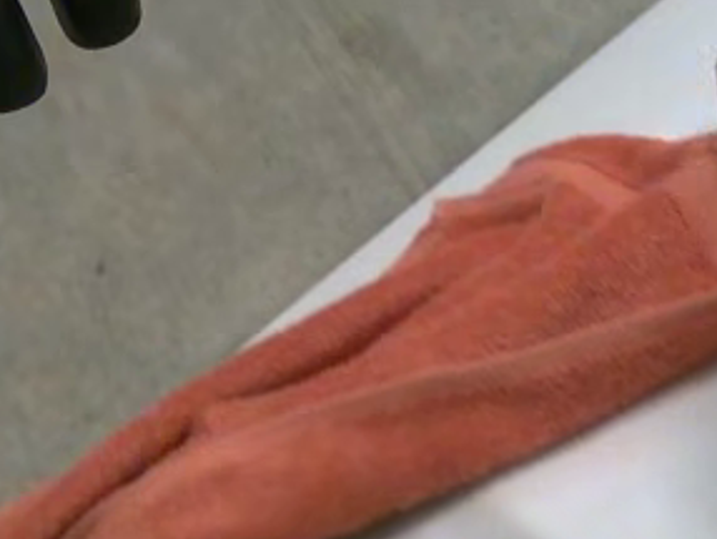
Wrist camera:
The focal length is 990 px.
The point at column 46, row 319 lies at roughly 62.8 centimetres from the camera.
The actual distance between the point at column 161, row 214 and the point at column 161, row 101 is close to 7.2 centimetres.
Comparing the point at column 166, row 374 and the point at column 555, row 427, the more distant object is the point at column 166, row 374.
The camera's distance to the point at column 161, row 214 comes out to 64.5 centimetres.
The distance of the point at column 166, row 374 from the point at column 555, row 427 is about 36.9 centimetres.
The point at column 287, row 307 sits 68.0 centimetres from the camera.
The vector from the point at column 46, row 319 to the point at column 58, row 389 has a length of 4.7 centimetres.
